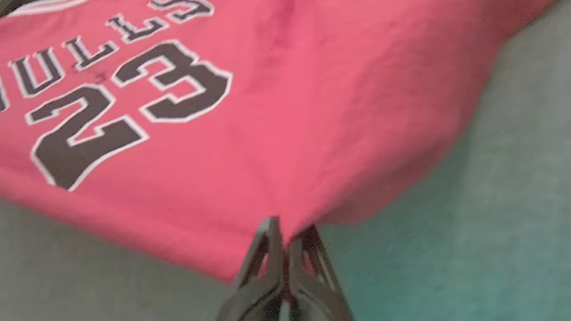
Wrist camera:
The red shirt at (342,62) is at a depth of 13.7 cm.
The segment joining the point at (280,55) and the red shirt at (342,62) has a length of 5.9 cm.
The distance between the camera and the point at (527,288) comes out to 11.9 cm.
